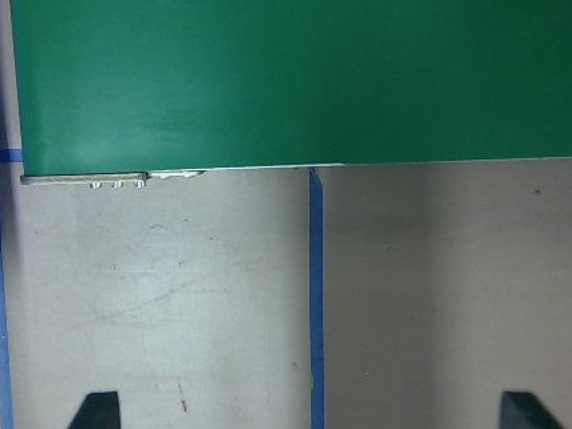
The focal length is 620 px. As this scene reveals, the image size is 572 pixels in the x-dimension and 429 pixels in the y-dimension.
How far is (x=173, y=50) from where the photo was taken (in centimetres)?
37.1

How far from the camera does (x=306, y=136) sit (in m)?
0.379

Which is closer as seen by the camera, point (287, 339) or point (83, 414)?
point (83, 414)

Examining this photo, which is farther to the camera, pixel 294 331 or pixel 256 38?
pixel 294 331

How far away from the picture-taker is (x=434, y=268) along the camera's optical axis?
463 mm

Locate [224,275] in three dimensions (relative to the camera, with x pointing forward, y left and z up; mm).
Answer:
(463, 46, -45)

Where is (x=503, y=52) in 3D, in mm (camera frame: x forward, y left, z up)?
(373, -130, 97)

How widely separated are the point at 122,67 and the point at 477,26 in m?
0.216

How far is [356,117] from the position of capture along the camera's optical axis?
0.377 metres

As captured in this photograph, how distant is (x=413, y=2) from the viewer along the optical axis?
36.8 cm

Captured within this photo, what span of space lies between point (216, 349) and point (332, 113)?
8.08 inches

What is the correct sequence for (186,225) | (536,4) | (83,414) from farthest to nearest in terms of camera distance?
(186,225), (536,4), (83,414)

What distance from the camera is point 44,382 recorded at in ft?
1.561

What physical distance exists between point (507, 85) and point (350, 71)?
0.095 metres

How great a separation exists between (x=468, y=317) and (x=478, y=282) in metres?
0.027

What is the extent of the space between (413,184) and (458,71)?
102mm

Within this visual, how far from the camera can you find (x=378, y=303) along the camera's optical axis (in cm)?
46.7

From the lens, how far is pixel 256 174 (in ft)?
1.479

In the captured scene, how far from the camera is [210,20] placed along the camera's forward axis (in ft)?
1.208

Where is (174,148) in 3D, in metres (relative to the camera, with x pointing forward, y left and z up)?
(0.379, 0.068, 0.041)

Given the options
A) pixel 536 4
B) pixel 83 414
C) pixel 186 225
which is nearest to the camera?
pixel 83 414

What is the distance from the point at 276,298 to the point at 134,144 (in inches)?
6.38

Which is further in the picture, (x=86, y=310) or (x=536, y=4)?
(x=86, y=310)
